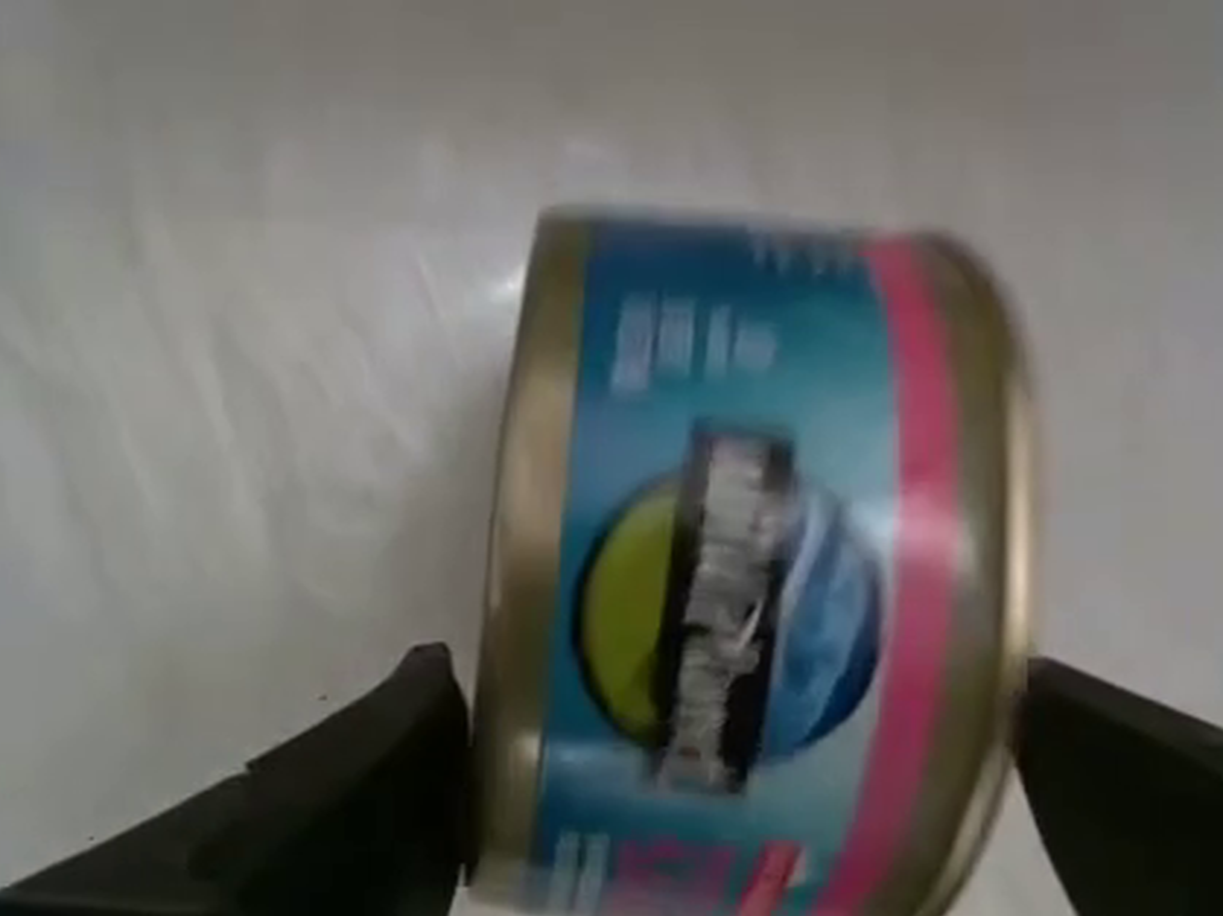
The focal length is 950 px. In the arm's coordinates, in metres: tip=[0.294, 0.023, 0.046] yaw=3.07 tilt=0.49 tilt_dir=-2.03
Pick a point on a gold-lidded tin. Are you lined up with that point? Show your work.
Gold-lidded tin: pixel (754, 651)
Where the gripper would land: (758, 688)
Offset right in the image ≈ -0.008 m
Offset up in the image ≈ 0.005 m
Image right, in the arm's axes = (cos(yaw), sin(yaw)) = (cos(3.07), sin(3.07)) = (-0.997, 0.072)
Image up, in the arm's axes = (-sin(yaw), cos(yaw)) = (-0.072, -0.997)
Move = offset right × image right + offset up × image up = -0.008 × (-0.997, 0.072) + 0.005 × (-0.072, -0.997) = (0.008, -0.006) m
Goal = tip + move = (0.294, 0.023) + (0.008, -0.006) = (0.302, 0.017) m
Distance to move = √(0.008² + (-0.006)²) = 0.010 m
Lined up (within 0.02 m)? 0.010 < 0.02, so yes
